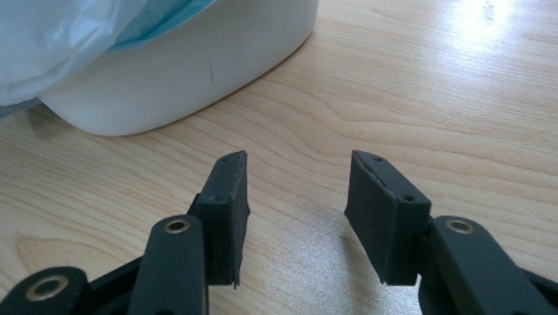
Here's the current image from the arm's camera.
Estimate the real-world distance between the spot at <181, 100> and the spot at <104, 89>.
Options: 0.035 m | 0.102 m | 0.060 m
0.035 m
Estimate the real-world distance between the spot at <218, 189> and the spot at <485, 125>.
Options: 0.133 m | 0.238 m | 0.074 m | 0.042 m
0.133 m
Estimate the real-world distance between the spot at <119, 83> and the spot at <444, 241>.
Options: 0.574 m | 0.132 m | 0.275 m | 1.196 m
0.132 m
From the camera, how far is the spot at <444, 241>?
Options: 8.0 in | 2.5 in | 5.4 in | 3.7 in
2.5 in
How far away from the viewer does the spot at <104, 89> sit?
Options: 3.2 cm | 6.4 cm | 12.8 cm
12.8 cm
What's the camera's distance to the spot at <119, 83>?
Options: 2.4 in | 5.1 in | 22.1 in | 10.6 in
5.1 in
